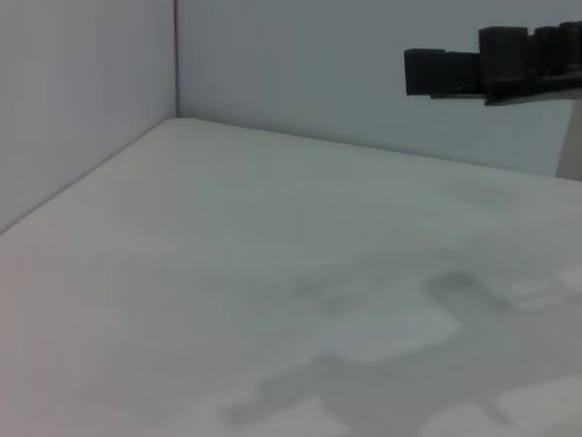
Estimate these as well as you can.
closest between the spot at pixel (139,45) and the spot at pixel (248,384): the spot at pixel (248,384)
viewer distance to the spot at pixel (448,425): 398 mm
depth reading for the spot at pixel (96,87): 636 mm
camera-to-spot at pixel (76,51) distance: 598 mm
